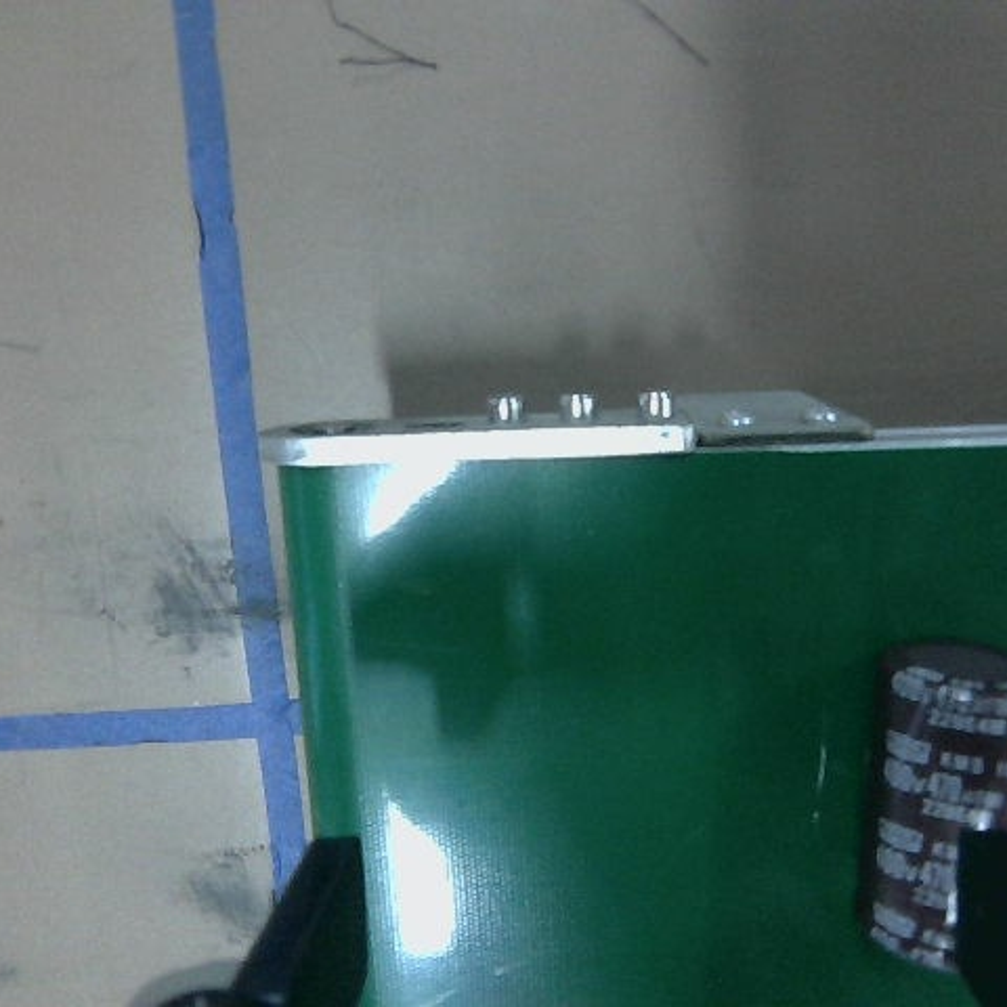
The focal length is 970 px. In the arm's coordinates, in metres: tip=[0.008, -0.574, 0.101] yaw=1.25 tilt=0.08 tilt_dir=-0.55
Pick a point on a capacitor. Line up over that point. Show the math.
Capacitor: pixel (963, 708)
Spot straight below the gripper: (640, 752)
Error right in the image ≈ 0.062 m
Error up in the image ≈ 0.012 m
Image right, in the arm's axes = (cos(yaw), sin(yaw)) = (cos(1.25), sin(1.25)) = (0.315, 0.949)
Image up, in the arm's axes = (-sin(yaw), cos(yaw)) = (-0.949, 0.315)
Move = error right * image right + error up * image up = 0.062 * (0.315, 0.949) + 0.012 * (-0.949, 0.315) = (0.008, 0.063) m
Target = tip + move = (0.008, -0.574) + (0.008, 0.063) = (0.016, -0.511) m
Length of the move = sqrt(0.008^2 + 0.063^2) = 0.064 m
Lined up already (within 0.02 m)? 0.064 >= 0.02, so no
